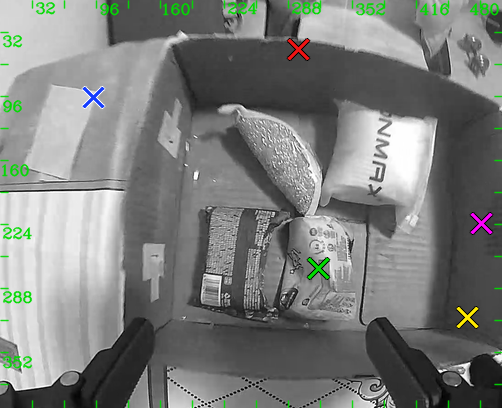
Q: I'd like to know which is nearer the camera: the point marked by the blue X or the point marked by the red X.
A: The point marked by the red X
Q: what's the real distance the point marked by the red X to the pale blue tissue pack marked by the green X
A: 18.5 cm
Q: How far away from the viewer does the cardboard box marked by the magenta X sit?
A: 22.2 cm
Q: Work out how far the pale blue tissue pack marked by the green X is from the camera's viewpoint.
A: 22.8 cm
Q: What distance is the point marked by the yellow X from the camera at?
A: 21.6 cm
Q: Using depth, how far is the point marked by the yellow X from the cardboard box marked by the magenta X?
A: 10.3 cm
